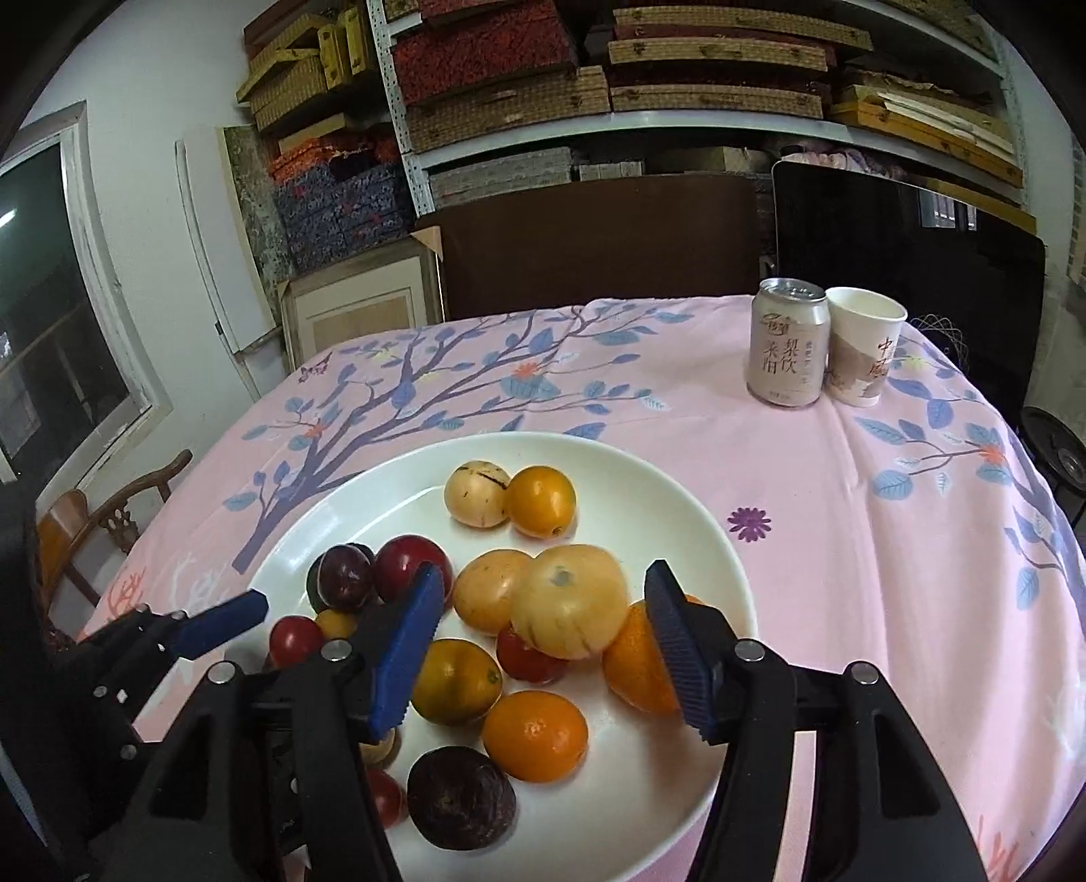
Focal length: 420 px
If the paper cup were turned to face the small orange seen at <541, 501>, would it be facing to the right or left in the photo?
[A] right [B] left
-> [B] left
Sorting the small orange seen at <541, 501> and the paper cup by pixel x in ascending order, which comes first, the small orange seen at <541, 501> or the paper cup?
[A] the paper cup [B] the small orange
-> [B] the small orange
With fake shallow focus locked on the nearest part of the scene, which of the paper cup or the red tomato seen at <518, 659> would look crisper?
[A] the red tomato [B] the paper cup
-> [A] the red tomato
